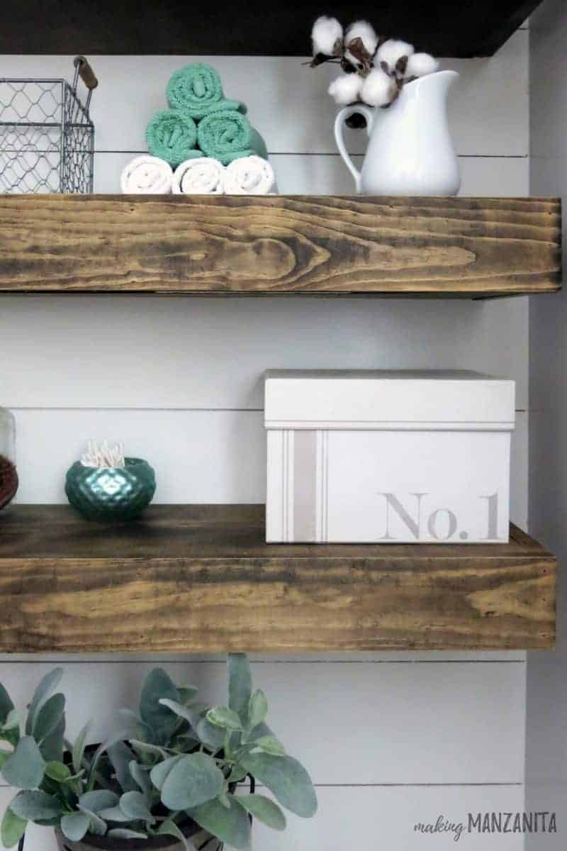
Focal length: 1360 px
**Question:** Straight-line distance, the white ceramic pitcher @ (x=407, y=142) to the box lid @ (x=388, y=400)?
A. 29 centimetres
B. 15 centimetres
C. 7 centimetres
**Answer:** A

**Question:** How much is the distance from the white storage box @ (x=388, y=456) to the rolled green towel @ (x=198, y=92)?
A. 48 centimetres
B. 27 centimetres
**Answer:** A

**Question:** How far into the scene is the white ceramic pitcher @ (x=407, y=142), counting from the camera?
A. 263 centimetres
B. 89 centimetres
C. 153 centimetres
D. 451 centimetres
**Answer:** C

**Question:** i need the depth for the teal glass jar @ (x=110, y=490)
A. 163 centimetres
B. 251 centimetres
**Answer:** A

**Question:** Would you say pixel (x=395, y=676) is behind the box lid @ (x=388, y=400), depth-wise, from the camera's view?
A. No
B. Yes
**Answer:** B

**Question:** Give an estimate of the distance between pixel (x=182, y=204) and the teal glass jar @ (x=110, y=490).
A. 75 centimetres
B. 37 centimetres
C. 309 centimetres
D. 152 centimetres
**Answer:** B

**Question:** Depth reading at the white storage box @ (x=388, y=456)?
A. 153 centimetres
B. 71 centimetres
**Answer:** A

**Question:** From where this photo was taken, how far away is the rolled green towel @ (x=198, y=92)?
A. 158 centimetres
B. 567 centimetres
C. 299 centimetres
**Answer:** A

